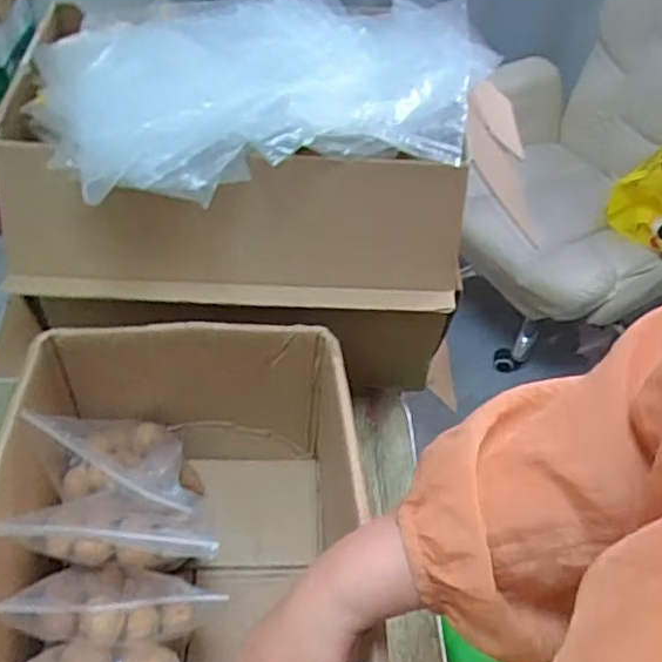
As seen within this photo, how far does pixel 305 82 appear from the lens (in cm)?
58.0

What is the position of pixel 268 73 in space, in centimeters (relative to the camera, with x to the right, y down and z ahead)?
(-5.3, -21.7, 58.3)

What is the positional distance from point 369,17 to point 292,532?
49.2cm

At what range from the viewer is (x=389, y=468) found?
0.704 metres

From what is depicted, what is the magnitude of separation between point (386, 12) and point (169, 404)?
0.426 metres

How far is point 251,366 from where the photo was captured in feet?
1.988

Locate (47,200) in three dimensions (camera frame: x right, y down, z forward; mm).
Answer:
(-236, -109, 577)

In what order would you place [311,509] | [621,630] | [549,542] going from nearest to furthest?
[621,630] < [549,542] < [311,509]

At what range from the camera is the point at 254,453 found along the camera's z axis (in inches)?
26.99

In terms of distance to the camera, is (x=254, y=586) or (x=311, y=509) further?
(x=311, y=509)

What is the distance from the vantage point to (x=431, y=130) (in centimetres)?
56.9

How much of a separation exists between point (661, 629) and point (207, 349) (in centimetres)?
43.3

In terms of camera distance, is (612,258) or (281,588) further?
(612,258)

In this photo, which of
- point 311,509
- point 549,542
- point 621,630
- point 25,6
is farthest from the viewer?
point 25,6

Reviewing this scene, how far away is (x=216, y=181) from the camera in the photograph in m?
0.537

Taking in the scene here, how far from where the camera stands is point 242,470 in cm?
67.8

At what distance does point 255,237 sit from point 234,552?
0.278 meters

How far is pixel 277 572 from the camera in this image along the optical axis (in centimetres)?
61.5

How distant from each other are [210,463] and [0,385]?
9.77 inches

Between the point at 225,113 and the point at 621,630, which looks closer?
the point at 621,630

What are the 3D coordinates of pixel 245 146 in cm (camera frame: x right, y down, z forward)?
(-6.7, -14.5, 54.2)

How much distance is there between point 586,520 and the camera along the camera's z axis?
1.161 ft

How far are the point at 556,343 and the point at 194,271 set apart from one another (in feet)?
5.671
